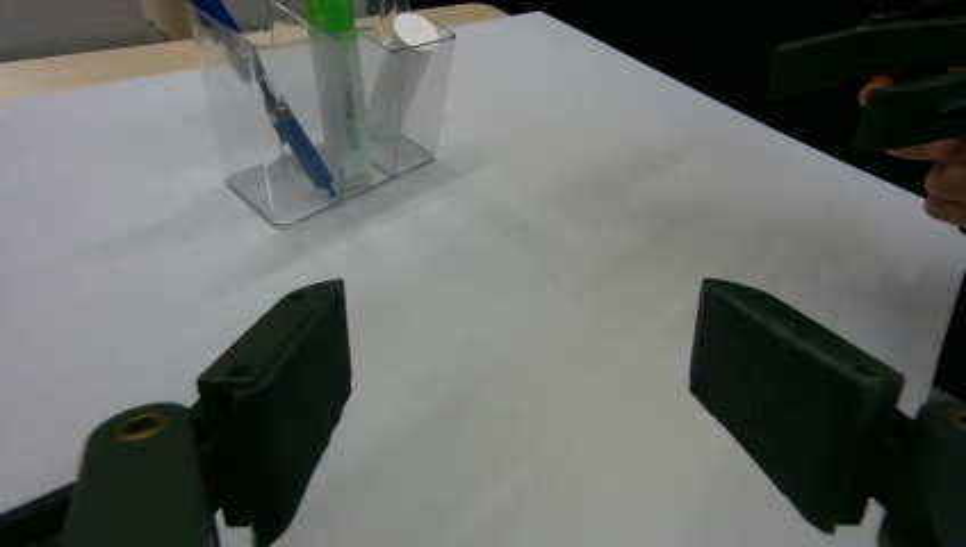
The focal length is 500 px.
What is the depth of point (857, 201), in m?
0.424
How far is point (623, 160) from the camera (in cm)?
39.8
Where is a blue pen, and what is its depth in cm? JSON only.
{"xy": [283, 119], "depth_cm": 23.3}
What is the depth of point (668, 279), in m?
0.305
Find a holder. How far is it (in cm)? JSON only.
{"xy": [326, 99], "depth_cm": 24.2}
